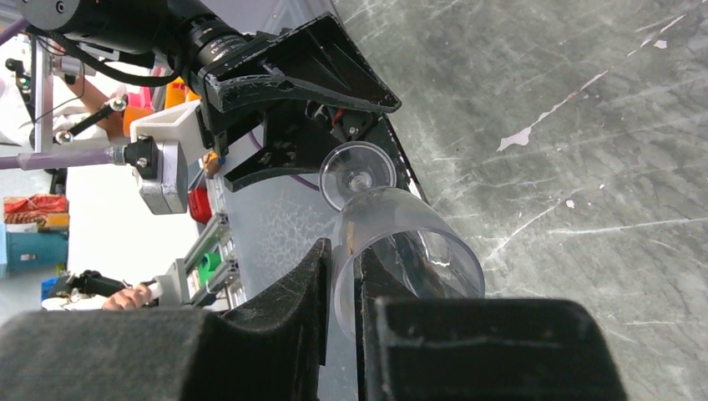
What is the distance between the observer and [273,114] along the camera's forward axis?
29.3 centimetres

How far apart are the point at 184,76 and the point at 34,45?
799mm

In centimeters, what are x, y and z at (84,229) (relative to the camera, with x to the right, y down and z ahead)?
(-177.2, 19.6, 230.4)

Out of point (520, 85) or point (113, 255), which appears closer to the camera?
point (520, 85)

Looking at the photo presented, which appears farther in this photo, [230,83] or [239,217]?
[239,217]

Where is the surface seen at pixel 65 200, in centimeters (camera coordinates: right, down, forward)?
(-195.9, 0.9, 238.0)

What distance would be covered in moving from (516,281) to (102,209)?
2780 millimetres

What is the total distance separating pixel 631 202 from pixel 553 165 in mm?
69

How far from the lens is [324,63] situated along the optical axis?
23.9 cm

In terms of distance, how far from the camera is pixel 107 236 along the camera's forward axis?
2.35 m

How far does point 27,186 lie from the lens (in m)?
2.47

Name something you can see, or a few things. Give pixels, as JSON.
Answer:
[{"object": "bowl", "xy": [402, 242]}]

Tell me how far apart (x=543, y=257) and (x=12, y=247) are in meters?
2.84

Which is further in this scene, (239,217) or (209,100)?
(239,217)

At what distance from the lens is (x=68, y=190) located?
236.4 cm

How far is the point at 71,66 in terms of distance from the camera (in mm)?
827

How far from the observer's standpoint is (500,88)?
0.38 m

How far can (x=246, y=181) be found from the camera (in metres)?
0.31
